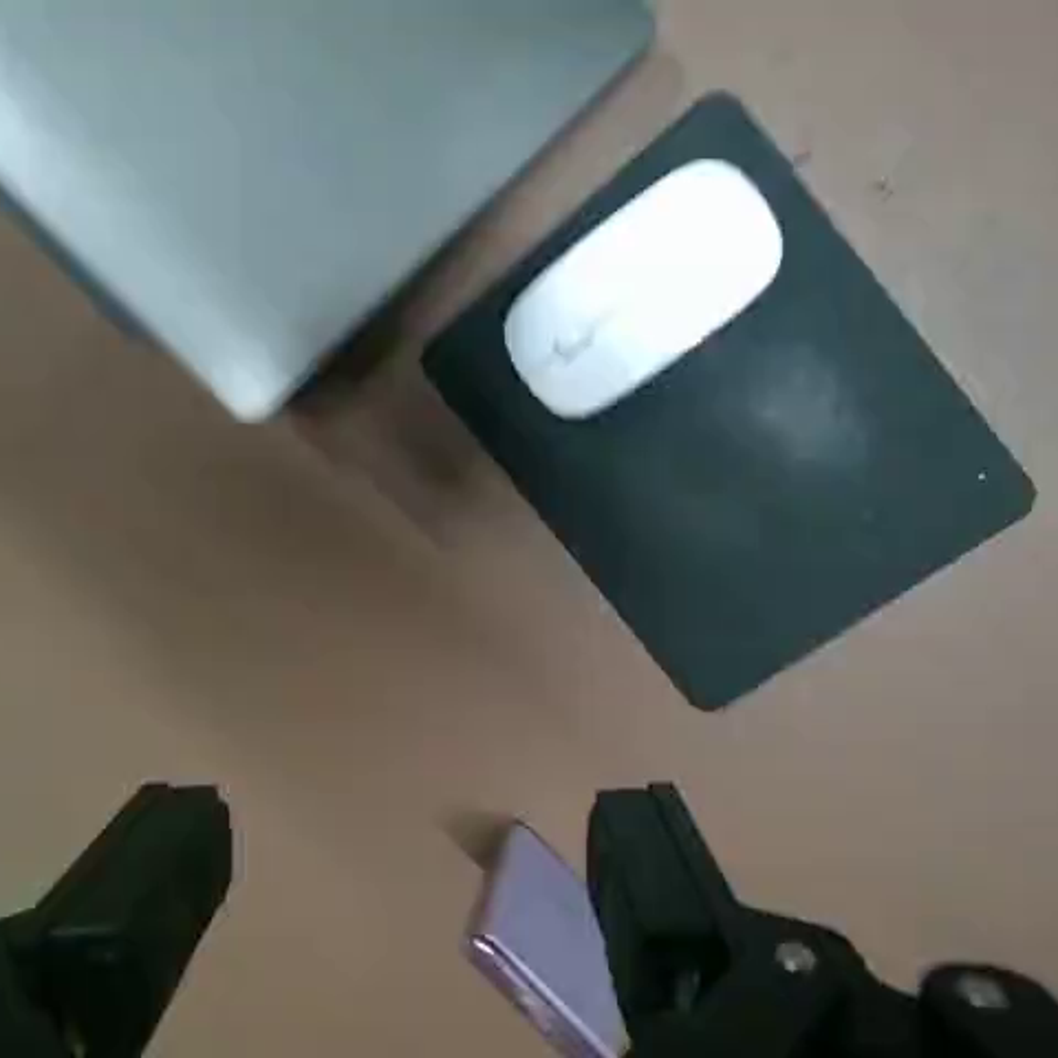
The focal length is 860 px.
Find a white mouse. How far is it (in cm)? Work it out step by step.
Location: (649, 287)
Edges: (523, 378), (763, 198)
Apparent size = sqrt((763 - 523)^2 + (378 - 198)^2) = 300 px
Actual size ≈ 11.1 cm
Distance from the camera = focal length * actual size / apparent size = 860 * 11.1 / 300 = 31.8 cm
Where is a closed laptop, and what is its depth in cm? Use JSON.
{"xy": [239, 155], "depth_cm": 29.8}
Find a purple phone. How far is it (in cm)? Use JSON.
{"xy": [545, 968], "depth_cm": 34.2}
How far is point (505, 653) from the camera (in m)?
0.397
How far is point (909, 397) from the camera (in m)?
0.336
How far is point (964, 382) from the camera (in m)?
0.331
